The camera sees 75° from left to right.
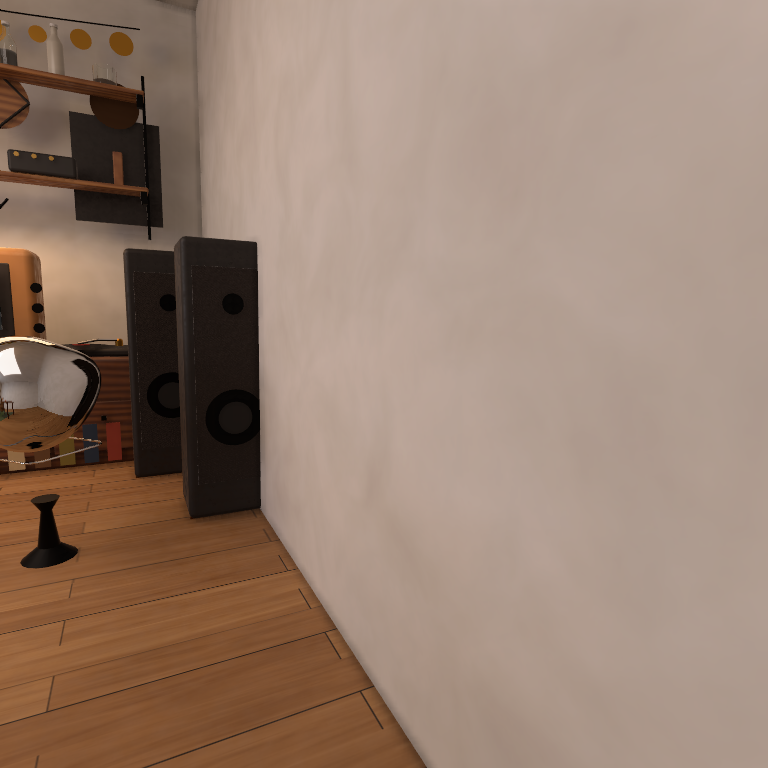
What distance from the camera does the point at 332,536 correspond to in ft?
5.378

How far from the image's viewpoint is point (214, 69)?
3.187 metres

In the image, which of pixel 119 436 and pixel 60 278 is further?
pixel 60 278

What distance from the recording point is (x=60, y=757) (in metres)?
1.151

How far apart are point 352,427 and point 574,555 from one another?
81.7 cm

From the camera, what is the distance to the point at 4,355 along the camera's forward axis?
1781 mm

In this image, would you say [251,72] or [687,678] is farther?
[251,72]

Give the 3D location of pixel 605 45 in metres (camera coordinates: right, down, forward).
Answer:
(0.286, -0.437, 0.643)

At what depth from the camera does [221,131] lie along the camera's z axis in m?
3.071

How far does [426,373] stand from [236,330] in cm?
155.9

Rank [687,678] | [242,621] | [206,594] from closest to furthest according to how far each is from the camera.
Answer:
[687,678]
[242,621]
[206,594]

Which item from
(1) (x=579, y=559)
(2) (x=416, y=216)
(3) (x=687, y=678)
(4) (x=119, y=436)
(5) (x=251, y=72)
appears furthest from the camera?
(4) (x=119, y=436)

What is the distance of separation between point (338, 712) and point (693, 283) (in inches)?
51.40

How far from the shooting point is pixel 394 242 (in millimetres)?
1170

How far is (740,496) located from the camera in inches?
20.64

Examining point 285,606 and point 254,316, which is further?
point 254,316

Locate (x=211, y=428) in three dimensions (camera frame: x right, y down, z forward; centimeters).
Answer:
(-83.1, 21.4, 239.9)

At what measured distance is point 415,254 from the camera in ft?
3.569

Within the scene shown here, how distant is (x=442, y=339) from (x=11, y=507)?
2628mm

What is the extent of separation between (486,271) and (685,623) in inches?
23.12

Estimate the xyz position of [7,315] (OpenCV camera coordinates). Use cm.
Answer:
(-222.6, -40.5, 294.4)

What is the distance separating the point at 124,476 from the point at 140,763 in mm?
2166

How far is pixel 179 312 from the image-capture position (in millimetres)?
2395
